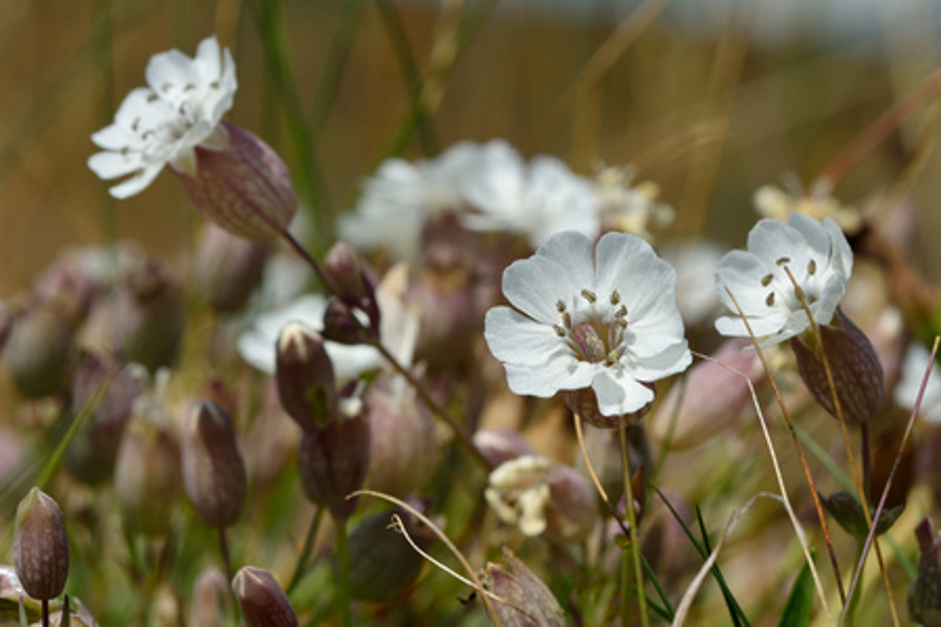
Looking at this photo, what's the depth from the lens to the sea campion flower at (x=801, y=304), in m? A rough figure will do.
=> It's about 0.18 m away.
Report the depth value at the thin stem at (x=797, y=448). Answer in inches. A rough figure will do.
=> Around 7 in.
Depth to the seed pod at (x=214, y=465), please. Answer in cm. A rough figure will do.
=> About 21 cm.
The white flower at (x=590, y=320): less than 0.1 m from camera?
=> No.
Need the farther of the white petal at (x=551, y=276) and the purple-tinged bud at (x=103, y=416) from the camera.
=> Farther: the purple-tinged bud
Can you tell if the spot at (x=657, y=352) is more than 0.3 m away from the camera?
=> No.
